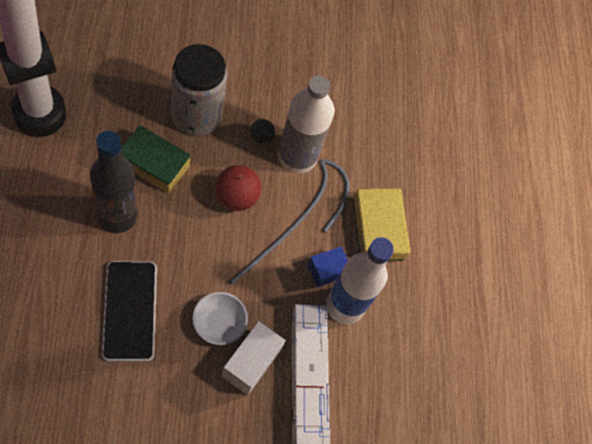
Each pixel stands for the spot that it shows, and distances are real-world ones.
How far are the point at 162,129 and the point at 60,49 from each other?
0.220 m

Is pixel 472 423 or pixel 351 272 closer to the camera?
pixel 351 272

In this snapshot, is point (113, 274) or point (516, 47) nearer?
point (113, 274)

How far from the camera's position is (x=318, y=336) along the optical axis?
1.204 m

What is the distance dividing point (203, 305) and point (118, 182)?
0.223 metres

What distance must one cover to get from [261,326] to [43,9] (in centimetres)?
65.7

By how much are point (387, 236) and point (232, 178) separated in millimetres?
251

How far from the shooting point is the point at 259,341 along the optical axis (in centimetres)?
117.3

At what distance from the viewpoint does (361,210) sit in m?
1.297

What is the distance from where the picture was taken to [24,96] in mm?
1229

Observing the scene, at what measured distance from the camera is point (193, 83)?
1.216 m

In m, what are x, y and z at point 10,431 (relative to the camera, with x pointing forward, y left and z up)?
(1.128, 0.381, -0.280)

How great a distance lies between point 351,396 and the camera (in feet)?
3.984

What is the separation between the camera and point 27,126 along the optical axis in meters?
1.276

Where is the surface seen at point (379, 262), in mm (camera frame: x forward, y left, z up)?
(1063, -105, -51)

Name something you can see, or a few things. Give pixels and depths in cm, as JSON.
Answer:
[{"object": "sponge", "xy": [155, 158], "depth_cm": 128.1}, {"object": "bottle", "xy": [360, 282], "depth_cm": 111.8}]

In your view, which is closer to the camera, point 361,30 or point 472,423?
point 472,423

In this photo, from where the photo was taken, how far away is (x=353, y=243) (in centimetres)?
131.1
